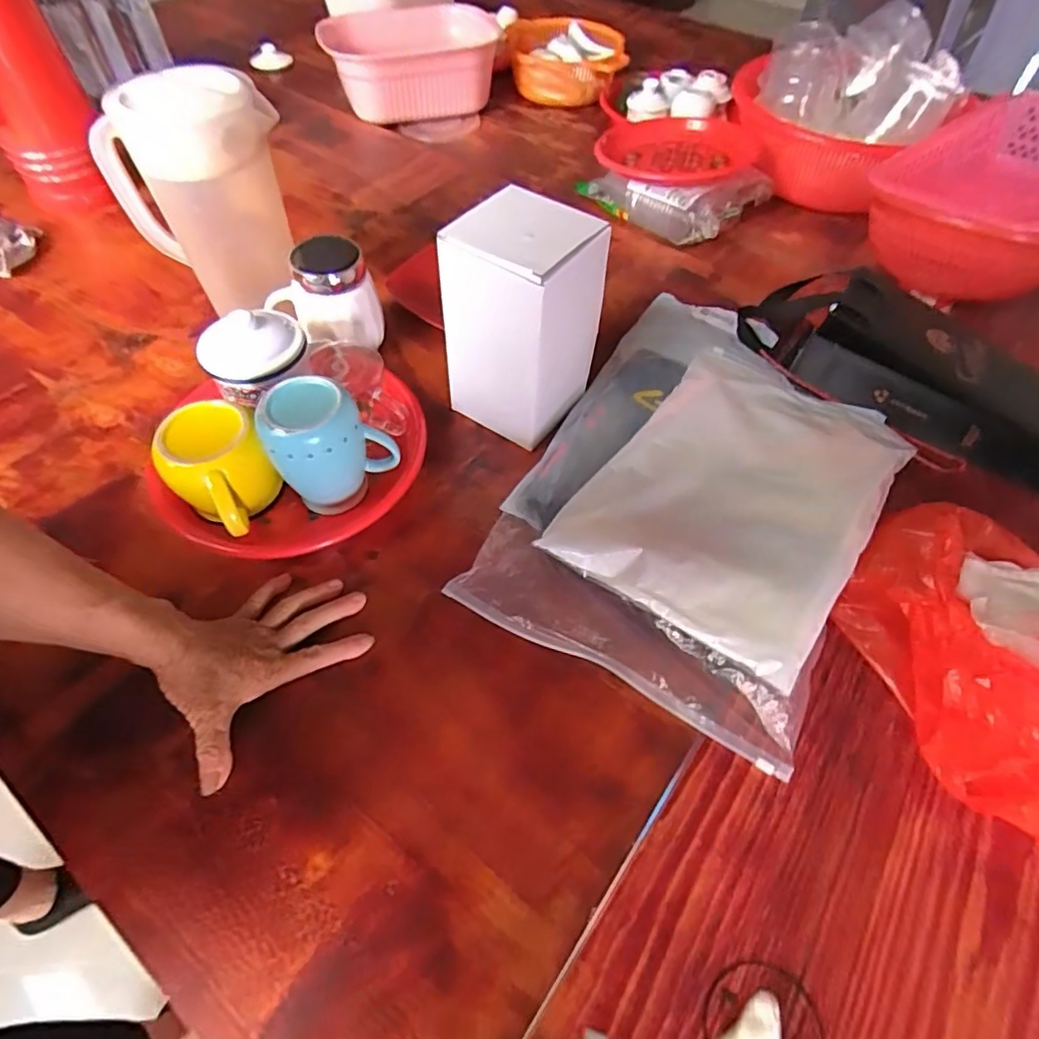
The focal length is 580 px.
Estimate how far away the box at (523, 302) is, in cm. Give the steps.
Opposite edges: (534, 191), (503, 437)
Physical span ≈ 23.9 cm
Span in pixels = √((534 - 503)² + (437 - 191)²) = 248 px
Distance from the camera = focal length × physical span / span in pixels = 580 × 23.9 / 248 = 55.9 cm
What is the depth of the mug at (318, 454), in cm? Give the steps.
Opposite edges: (267, 391), (364, 496)
Physical span ≈ 12.8 cm
Span in pixels = √((364 - 267)² + (496 - 391)²) = 143 px
Distance from the camera = focal length × physical span / span in pixels = 580 × 12.8 / 143 = 51.9 cm
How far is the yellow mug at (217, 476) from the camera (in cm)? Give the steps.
Opposite edges: (167, 415), (273, 502)
Physical span ≈ 12.2 cm
Span in pixels = √((273 - 167)² + (502 - 415)²) = 137 px
Distance from the camera = focal length × physical span / span in pixels = 580 × 12.2 / 137 = 51.6 cm
